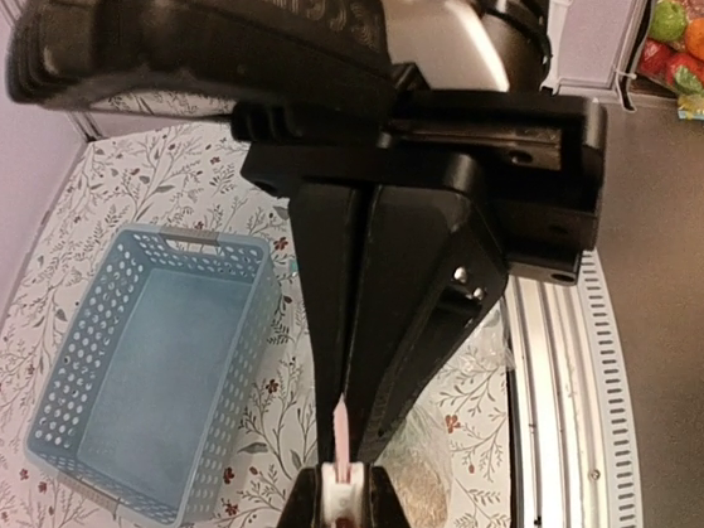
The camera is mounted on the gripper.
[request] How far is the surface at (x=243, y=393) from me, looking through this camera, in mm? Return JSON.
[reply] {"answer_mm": 408}
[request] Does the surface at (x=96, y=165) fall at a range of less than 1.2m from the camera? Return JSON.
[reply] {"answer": true}
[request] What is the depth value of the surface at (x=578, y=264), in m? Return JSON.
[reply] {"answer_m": 0.11}
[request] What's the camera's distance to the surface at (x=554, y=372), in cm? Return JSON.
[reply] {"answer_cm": 40}
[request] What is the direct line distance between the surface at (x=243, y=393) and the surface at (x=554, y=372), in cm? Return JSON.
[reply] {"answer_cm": 32}
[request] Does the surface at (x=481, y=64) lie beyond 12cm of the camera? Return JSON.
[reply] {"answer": false}
